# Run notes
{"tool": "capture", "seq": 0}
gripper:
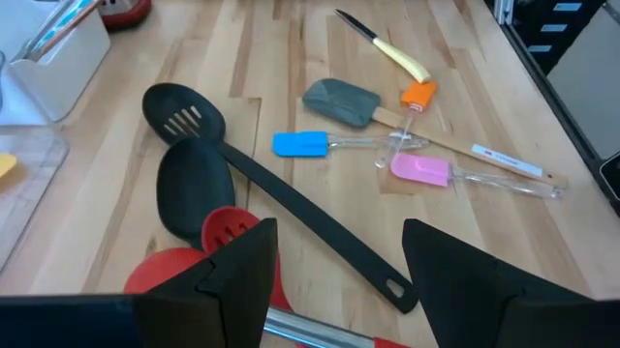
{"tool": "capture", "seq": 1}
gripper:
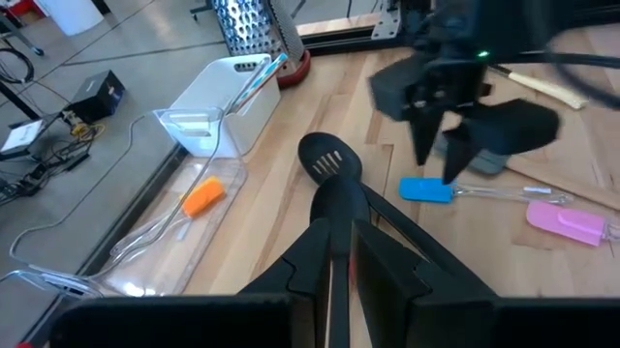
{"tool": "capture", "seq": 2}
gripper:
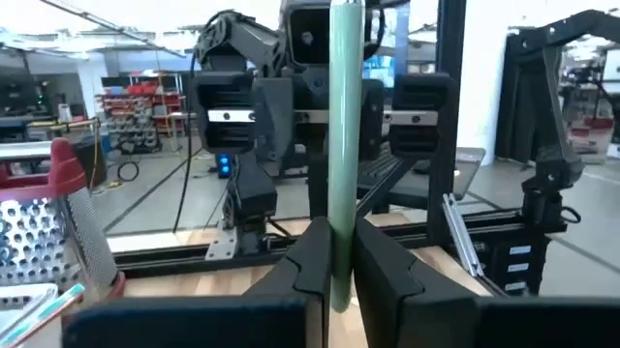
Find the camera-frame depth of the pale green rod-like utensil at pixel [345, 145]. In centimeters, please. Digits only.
8.9
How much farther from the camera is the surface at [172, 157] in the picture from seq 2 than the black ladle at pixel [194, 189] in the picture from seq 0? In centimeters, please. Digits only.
466.3
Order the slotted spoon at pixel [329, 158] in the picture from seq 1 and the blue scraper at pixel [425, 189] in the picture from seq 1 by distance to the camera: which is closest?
blue scraper
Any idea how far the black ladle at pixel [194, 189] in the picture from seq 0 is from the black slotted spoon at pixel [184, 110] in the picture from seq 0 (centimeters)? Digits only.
11.8
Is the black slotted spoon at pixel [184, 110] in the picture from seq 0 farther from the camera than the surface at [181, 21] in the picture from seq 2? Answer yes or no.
no
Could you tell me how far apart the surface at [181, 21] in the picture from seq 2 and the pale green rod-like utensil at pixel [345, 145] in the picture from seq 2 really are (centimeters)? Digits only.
489.9
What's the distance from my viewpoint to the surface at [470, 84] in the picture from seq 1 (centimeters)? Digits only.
27.4
